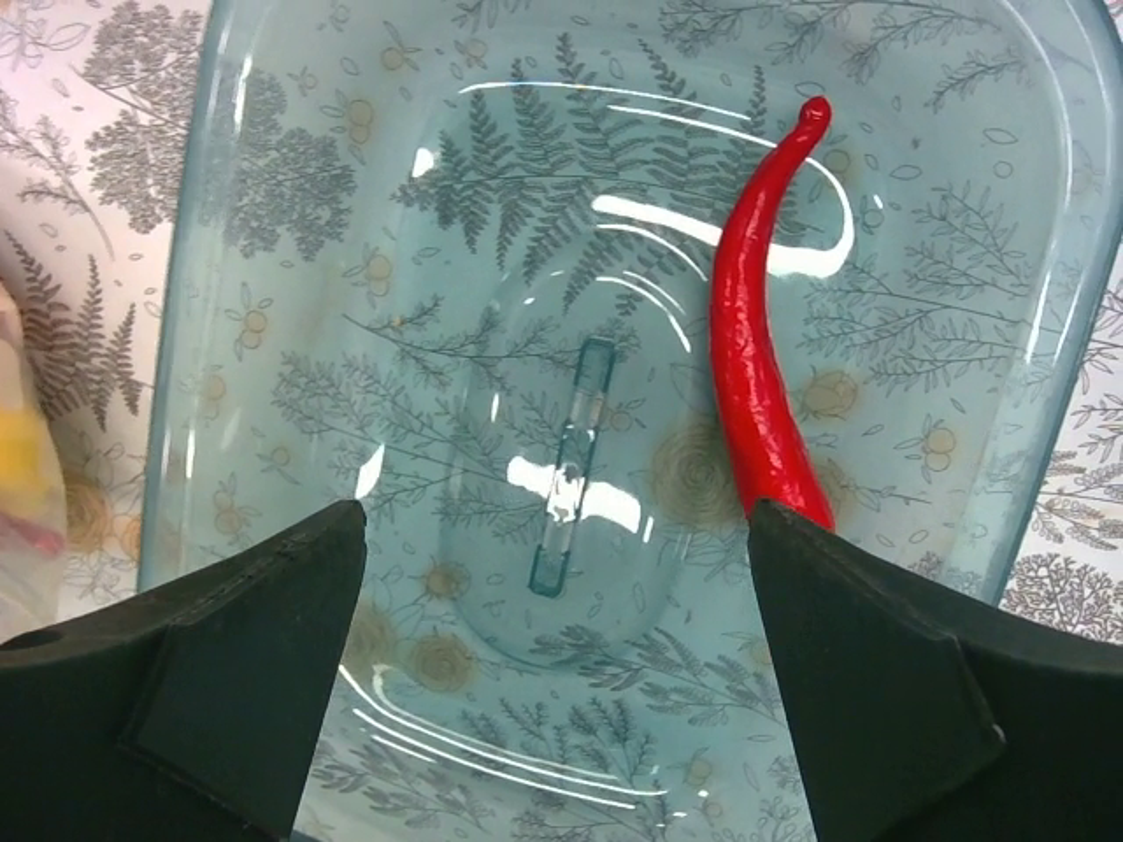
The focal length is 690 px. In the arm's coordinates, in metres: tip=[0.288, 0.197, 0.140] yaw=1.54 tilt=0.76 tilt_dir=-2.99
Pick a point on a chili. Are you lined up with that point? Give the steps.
Chili: at (769, 456)
Going straight down, the gripper lands at: (614, 436)
Error right in the image ≈ 0.056 m
Error up in the image ≈ -0.002 m
Image right, in the arm's axes = (cos(yaw), sin(yaw)) = (cos(1.54), sin(1.54)) = (0.031, 1.000)
Image up, in the arm's axes = (-sin(yaw), cos(yaw)) = (-1.000, 0.031)
Move = error right × image right + error up × image up = 0.056 × (0.031, 1.000) + (-0.002) × (-1.000, 0.031) = (0.004, 0.056) m
Goal = tip + move = (0.288, 0.197) + (0.004, 0.056) = (0.292, 0.253) m
Distance to move = √(0.004² + 0.056²) = 0.056 m
Lined up (within 0.02 m)? 0.056 ≥ 0.02, so no
